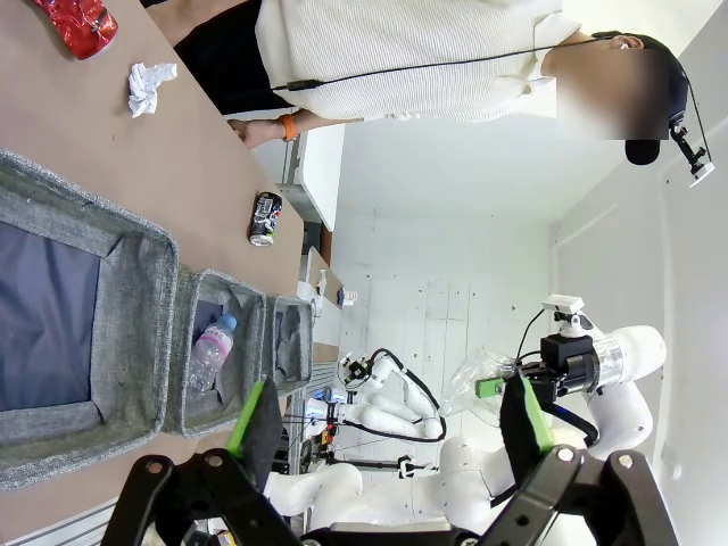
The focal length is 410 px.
> What's the range from the camera to point [358, 288]?
3.88 meters
> What's the additional depth of point [479, 295] compared with point [385, 145]?
0.85 meters
> Which is the more faraway one, point [398, 67] or point [159, 357]?
Point [398, 67]
> From the viewpoint of this shot, is point [331, 197] under 1 meter away?
No
